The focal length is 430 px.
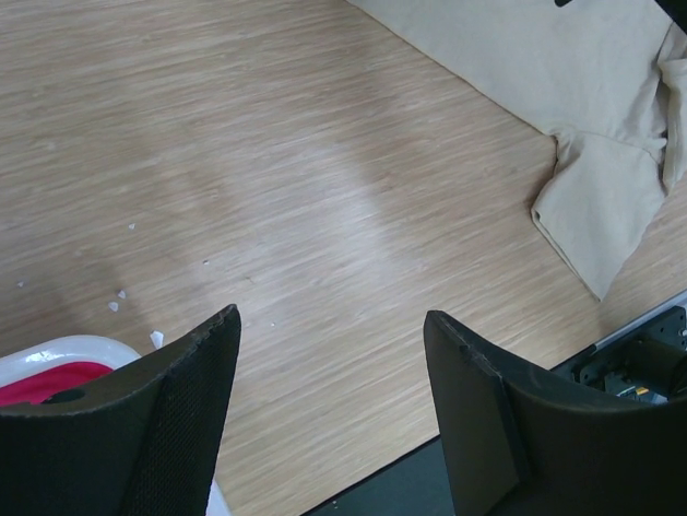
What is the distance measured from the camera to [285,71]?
33.3cm

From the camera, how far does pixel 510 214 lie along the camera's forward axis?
442mm

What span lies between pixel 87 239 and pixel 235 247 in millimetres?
104

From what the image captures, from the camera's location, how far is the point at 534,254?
464 millimetres

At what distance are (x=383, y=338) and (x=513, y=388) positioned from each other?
1.115 ft

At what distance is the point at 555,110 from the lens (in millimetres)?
438

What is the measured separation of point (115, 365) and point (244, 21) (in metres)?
0.253

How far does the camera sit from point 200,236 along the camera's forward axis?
33.2 cm

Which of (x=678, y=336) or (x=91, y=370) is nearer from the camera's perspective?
(x=91, y=370)

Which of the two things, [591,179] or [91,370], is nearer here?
[91,370]

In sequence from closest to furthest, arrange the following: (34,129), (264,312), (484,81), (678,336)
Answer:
(34,129)
(264,312)
(484,81)
(678,336)

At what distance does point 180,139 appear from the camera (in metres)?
0.314

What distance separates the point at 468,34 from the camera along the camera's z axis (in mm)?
385

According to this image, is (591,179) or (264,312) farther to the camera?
(591,179)

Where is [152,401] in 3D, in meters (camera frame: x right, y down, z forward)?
(-0.034, 0.026, 0.077)

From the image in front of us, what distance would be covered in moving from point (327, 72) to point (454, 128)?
0.131 meters

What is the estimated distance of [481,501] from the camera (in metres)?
0.092

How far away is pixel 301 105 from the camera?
1.124 ft

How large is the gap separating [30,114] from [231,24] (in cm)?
14.9

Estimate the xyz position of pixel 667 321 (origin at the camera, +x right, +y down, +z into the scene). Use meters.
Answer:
(0.431, 0.085, 0.561)

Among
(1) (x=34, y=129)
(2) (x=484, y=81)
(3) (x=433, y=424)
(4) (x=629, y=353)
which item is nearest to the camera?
(1) (x=34, y=129)

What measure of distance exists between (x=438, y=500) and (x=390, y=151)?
381 mm

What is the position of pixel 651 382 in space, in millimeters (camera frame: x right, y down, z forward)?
(368, 148, 504)
